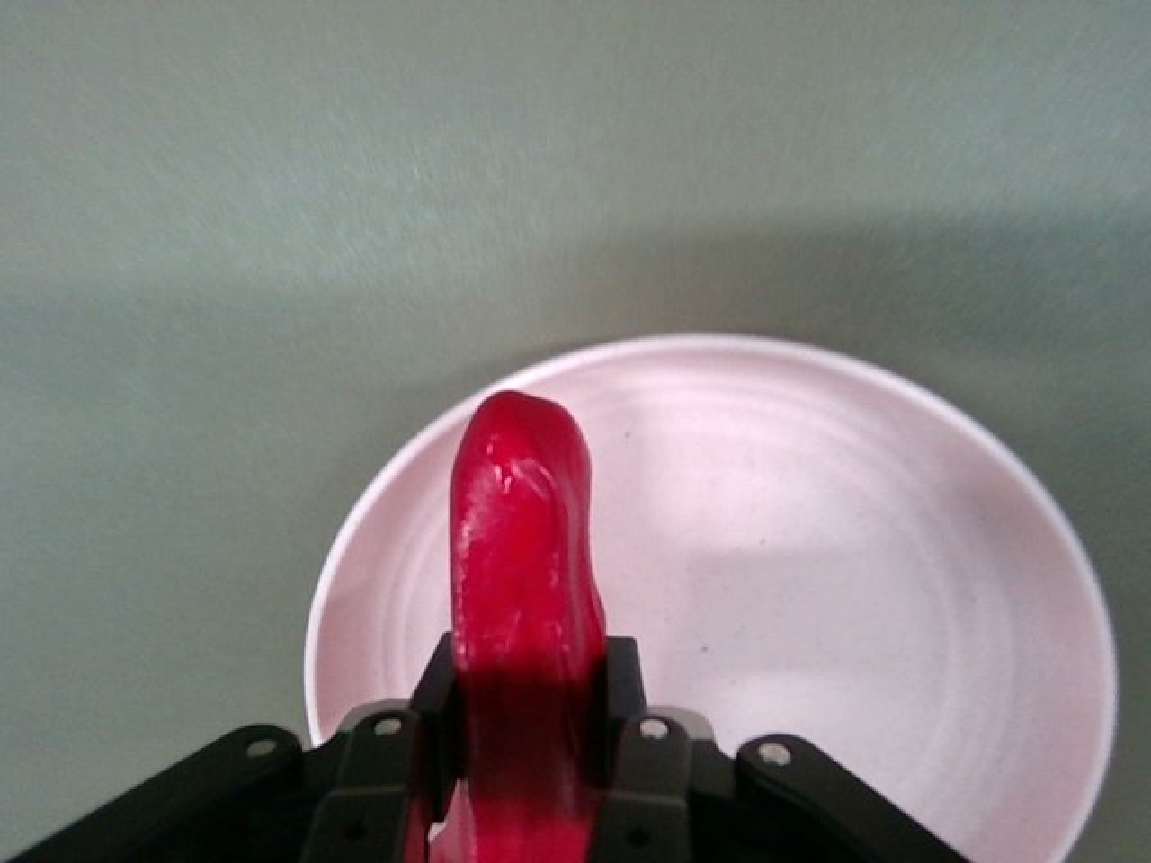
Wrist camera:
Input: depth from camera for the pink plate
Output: 7.1 inches
